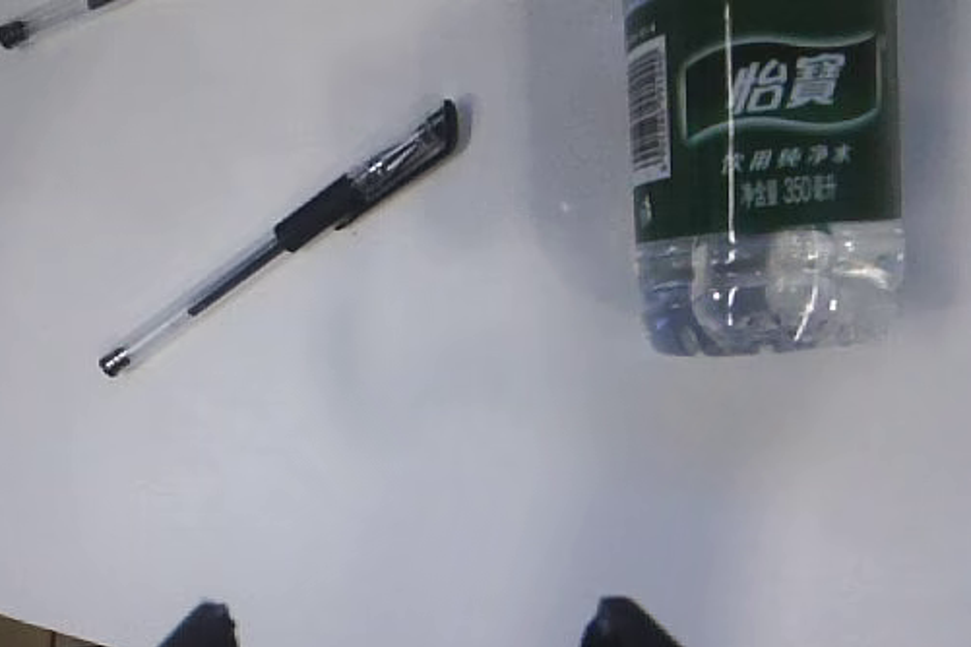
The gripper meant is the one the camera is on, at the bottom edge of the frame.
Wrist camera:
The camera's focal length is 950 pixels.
How far ahead, along the approach direction, is the pen @ (402, 163) from the gripper fingers? -> 19.2 cm
Which vertical adjustment, up or down in the camera picture, aims the jaws straight at the pen @ (402, 163)? -> up
